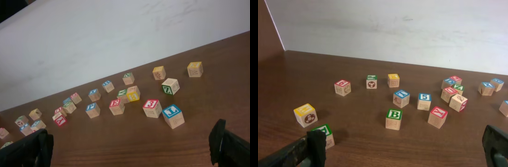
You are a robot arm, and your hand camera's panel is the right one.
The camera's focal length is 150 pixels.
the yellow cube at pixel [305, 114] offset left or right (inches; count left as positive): 7.4
